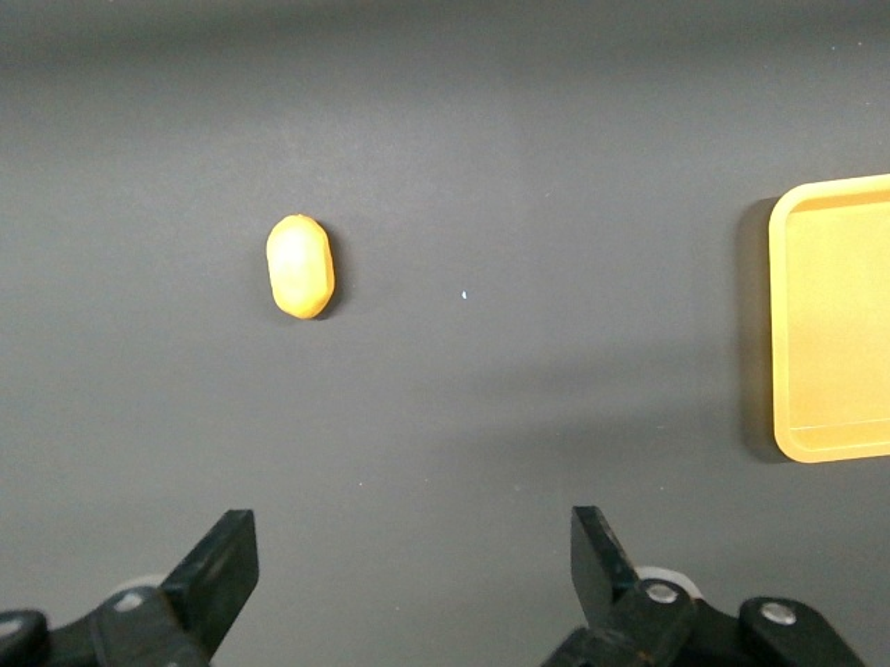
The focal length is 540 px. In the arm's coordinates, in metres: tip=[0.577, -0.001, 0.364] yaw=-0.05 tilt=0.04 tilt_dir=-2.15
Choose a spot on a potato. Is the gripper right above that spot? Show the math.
Potato: at (299, 267)
Spot straight below the gripper: (446, 358)
Offset right in the picture ≈ -0.126 m
Offset up in the picture ≈ 0.090 m
Picture right, in the arm's axes = (cos(yaw), sin(yaw)) = (cos(-0.05), sin(-0.05)) = (0.999, -0.050)
Picture up, in the arm's axes = (-sin(yaw), cos(yaw)) = (0.050, 0.999)
Move = offset right * picture right + offset up * picture up = -0.126 * (0.999, -0.050) + 0.090 * (0.050, 0.999) = (-0.121, 0.096) m
Target = tip + move = (0.577, -0.001) + (-0.121, 0.096) = (0.456, 0.095) m
Length of the move = sqrt((-0.121)^2 + 0.096^2) = 0.154 m
Lined up (within 0.02 m)? 0.154 >= 0.02, so no
